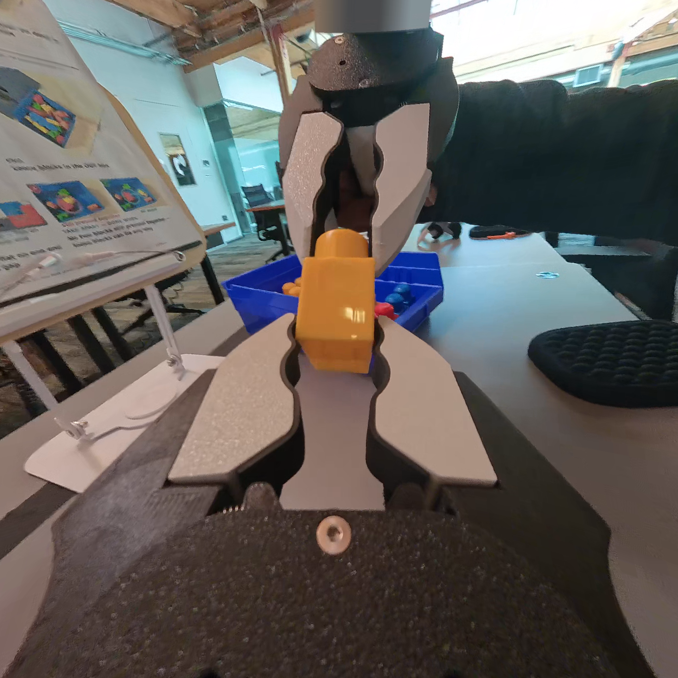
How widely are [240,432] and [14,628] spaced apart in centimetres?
27.8

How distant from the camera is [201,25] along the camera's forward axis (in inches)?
174.62

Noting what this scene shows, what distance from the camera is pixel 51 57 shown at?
30.1 cm

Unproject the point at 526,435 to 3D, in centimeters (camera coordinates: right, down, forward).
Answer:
(16.8, 8.6, 25.5)

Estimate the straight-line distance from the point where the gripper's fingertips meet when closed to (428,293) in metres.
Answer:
0.319

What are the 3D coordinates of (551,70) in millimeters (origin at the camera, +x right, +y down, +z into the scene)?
(3522, -4459, 4717)

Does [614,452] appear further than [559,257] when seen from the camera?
No

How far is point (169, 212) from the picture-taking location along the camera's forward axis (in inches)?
14.50

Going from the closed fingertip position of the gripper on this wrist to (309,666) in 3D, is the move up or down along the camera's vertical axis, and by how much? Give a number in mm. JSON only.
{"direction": "down", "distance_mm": 51}

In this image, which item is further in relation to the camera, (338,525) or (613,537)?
(613,537)

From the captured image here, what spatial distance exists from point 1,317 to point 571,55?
24.472 feet

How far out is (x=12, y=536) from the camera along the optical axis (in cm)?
24.5

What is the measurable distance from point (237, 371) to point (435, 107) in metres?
0.160

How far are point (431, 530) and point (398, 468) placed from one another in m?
0.019

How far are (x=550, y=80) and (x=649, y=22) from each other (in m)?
7.352

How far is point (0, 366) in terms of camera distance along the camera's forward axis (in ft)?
6.629

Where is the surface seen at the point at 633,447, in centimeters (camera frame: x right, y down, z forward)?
(23.8, 8.8, 23.0)

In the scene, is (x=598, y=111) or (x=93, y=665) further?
(x=598, y=111)

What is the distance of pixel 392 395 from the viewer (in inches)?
3.27

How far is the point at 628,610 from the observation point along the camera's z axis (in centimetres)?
15.3

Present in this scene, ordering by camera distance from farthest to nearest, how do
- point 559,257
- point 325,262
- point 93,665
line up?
point 559,257 → point 325,262 → point 93,665

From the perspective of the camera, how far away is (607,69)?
15.123 ft

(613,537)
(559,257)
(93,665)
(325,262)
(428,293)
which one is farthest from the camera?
(559,257)

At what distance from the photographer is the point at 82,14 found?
11.723ft

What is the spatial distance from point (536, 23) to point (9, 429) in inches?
310.16

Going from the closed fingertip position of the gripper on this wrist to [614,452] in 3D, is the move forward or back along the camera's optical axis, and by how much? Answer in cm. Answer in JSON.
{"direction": "forward", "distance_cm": 8.4}

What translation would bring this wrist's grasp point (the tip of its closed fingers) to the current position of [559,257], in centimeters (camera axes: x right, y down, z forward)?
(49.1, -17.1, 48.8)
